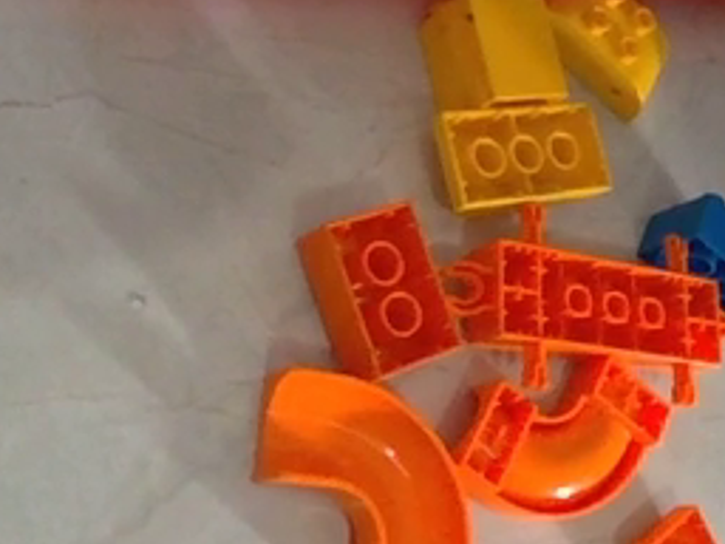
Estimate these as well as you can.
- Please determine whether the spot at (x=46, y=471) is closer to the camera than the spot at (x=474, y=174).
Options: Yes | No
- Yes
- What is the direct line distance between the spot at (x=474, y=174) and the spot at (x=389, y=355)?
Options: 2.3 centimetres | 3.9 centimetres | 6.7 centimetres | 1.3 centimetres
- 6.7 centimetres
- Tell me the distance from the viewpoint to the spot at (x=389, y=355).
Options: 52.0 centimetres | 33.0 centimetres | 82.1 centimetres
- 33.0 centimetres
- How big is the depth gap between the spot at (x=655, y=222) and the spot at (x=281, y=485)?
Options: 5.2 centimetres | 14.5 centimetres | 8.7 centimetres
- 8.7 centimetres
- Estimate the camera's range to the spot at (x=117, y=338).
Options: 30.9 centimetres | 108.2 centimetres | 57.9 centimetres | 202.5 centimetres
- 30.9 centimetres
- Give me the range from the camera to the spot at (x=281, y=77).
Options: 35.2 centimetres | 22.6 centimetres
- 35.2 centimetres
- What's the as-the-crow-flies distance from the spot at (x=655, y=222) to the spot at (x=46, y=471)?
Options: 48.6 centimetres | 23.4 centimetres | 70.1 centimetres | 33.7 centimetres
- 23.4 centimetres
